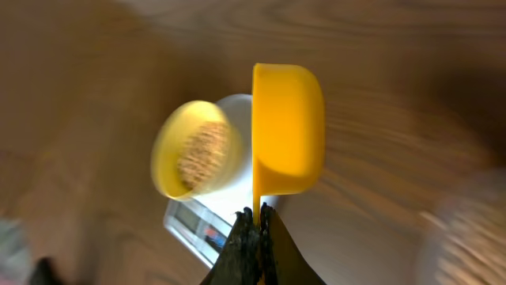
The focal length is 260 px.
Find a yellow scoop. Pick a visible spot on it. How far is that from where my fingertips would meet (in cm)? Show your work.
Where the fingertips would meet: at (250, 235), depth ≈ 9.5 cm
Yellow scoop: at (287, 109), depth ≈ 10.3 cm
Forward = object depth - fingertip depth = 10.3 - 9.5 = 0.8 cm
Right of the fingertips ≈ 1.5 cm
Down from the fingertips ≈ -4.7 cm
Straight-line distance = √(forward² + right² + down²) = √(0.8² + 1.5² + (-4.7)²) = 5.0 cm
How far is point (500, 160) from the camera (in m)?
0.205
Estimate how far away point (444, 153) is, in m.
0.227
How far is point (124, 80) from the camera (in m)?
0.679
